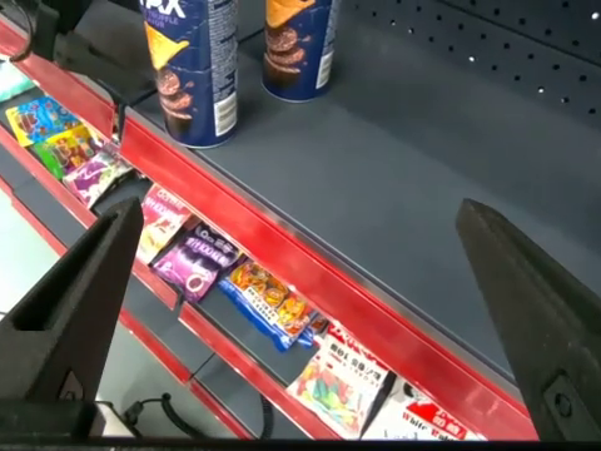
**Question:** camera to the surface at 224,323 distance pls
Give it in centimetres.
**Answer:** Close to 68.3 cm.

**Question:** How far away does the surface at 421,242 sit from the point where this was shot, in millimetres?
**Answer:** The depth is 315 mm.

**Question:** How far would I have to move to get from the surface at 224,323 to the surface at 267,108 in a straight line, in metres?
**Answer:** My estimate is 0.416 m.

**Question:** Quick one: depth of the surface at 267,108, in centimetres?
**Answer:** It's about 38.5 cm away.

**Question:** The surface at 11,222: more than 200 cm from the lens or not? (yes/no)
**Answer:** no

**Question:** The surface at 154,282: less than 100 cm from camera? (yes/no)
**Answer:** yes

